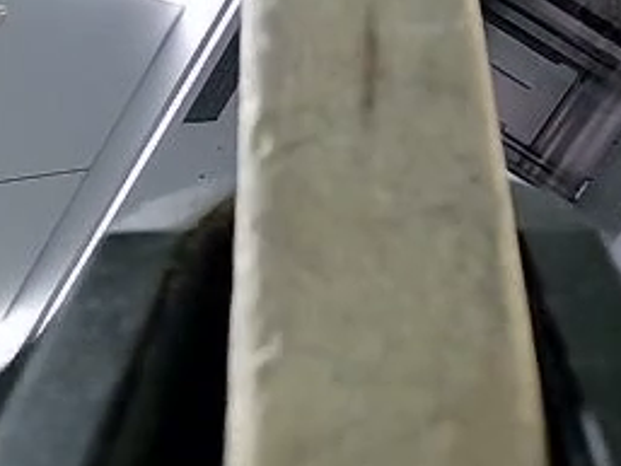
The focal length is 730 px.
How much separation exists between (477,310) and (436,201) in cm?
1.0

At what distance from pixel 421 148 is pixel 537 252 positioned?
0.046ft

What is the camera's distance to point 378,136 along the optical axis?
0.065 metres

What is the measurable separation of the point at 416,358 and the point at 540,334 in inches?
0.43

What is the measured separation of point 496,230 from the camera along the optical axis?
6.3 cm

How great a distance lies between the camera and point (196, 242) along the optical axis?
68mm

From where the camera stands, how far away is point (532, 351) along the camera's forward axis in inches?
2.41

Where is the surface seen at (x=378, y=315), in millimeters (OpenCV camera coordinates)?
(6, 7, 62)

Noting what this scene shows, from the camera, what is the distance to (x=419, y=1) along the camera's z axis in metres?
0.070

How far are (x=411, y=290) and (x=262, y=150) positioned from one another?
1.8cm

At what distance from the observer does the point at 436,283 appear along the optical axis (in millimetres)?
62

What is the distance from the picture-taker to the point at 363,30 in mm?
69

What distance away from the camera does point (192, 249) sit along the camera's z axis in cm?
6.7

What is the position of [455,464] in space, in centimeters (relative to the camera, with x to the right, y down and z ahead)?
(1.2, 1.9, 6.1)

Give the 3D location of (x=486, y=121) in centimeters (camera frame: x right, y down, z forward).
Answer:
(1.6, -1.0, 6.6)

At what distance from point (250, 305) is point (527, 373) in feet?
0.079

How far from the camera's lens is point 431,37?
0.069 meters
